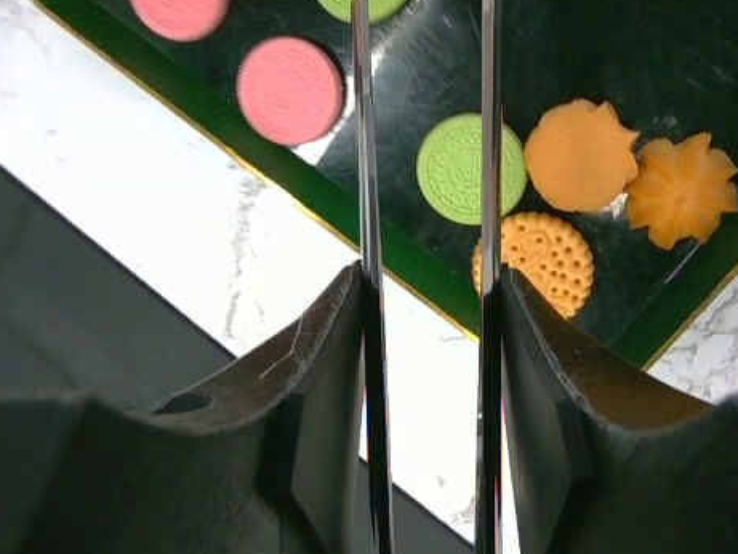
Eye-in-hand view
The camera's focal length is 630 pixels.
How wide is the round orange cookie @ <580, 160> where the fingers would close on it, in inches? 1.6 inches
Could you tell me how far apart the dark green tray @ <658, 2> and the round orange cookie @ <580, 160> really are, in inches? Somewhere around 2.6 inches.
How far does the dark green tray lie from the point of view of this shot, in inches? Looks like 9.1 inches.
